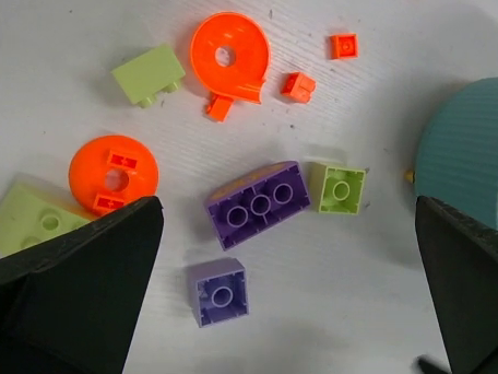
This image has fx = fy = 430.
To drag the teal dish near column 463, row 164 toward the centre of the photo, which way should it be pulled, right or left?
left
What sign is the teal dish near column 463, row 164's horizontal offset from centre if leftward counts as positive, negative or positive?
negative
